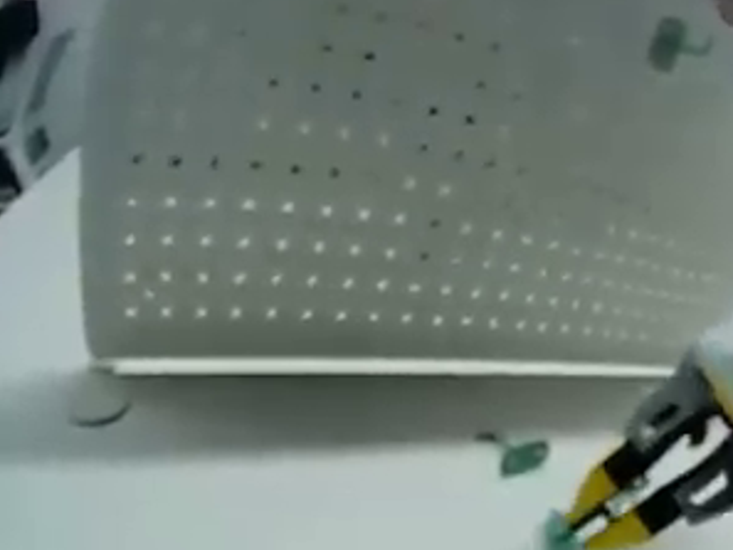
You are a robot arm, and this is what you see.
nearer the camera, the green hook at 667,43 or the point at 435,529: the point at 435,529
nearer the camera, the point at 376,238 or the point at 173,183: the point at 173,183
nearer the camera, the point at 475,28 or the point at 677,469: the point at 475,28
the white perforated pegboard at 403,99 camera depth: 32.4 cm
the point at 203,415 depth value: 33.7 cm
the point at 331,223 camera depth: 35.3 cm
direct distance the white perforated pegboard at 403,99–the green hook at 667,43: 20.7 cm
